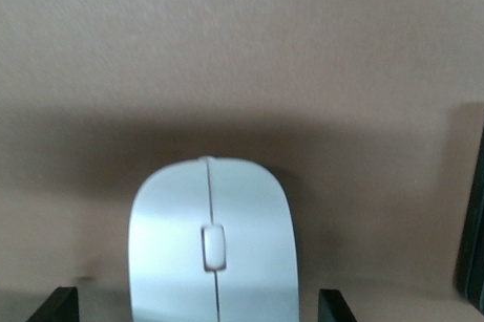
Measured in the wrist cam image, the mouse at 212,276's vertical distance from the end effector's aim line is 0.021 meters up.
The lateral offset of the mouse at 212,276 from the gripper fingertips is 0.006 meters right.
